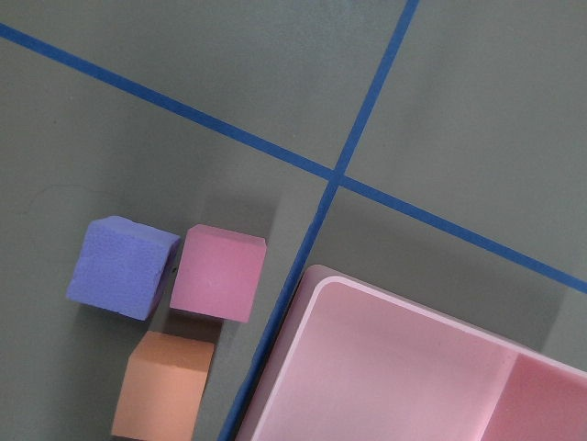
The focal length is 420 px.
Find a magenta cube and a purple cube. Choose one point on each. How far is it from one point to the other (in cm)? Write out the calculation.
Magenta cube: pixel (218, 273), depth ≈ 31.4 cm
Purple cube: pixel (125, 261), depth ≈ 30.6 cm
Offset in the image plane ≈ 6.7 cm
Depth offset = 31.4 - 30.6 = 0.8 cm
Distance = sqrt(offset in the image plane^2 + depth offset^2) = sqrt(6.7^2 + 0.8^2) = 6.7 cm
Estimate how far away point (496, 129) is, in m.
0.387
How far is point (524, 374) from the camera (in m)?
0.390
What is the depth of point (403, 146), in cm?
37.9
